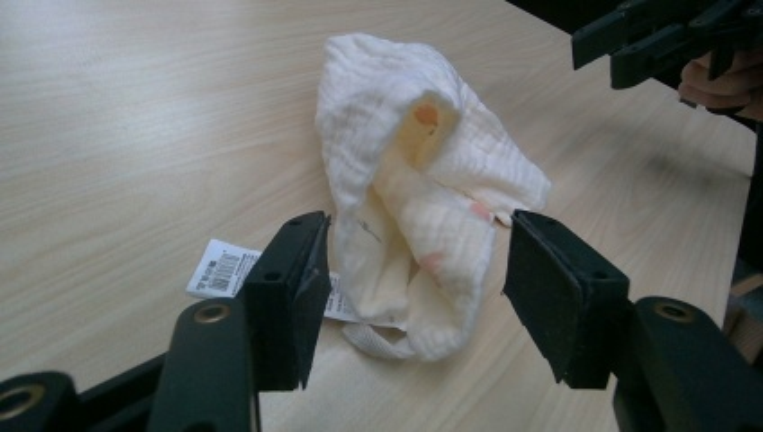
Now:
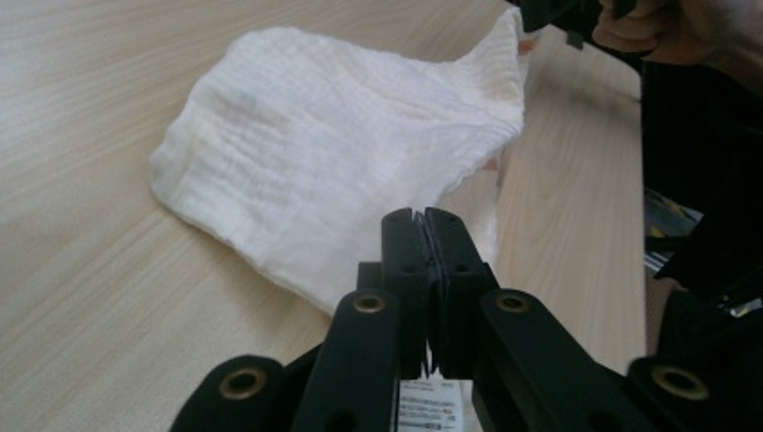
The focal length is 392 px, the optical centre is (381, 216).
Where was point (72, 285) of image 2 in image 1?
[301, 182]
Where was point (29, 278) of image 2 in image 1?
[280, 173]
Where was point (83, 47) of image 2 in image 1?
[306, 58]
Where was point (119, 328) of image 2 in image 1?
[326, 210]
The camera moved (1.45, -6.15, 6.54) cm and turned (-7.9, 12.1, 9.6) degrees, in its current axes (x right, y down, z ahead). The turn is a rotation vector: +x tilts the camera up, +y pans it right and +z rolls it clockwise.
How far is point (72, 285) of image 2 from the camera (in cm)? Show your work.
Match in image 1: (301, 182)
Lens distortion: small
Without the rotation = (301, 182) rotated by (7.9, -12.1, -9.6) degrees = (197, 145)
Shift in y = 145 - 285 = -140 px
Pixels from centre = 145 - 216 = -71 px
Depth = (focal length · move down - pixels from centre · move ahead) / shift = (392 · (-6.15) - (-71) · 6.54) / (-140) = (-2410.8 - (-464.34)) / (-140) = -1946.46 / (-140) = 13.9 cm
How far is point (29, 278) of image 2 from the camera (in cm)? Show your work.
Match in image 1: (280, 173)
Lens distortion: small
Without the rotation = (280, 173) rotated by (7.9, -12.1, -9.6) degrees = (170, 138)
Shift in x = 170 - 29 = 141 px
Pixels from centre = 170 - 381 = -211 px
Depth = (focal length · move right - pixels from centre · move ahead) / shift = (392 · 1.45 - (-211) · 6.54) / 141 = (568.4 - (-1379.94)) / 141 = 1948.34 / 141 = 13.8 cm
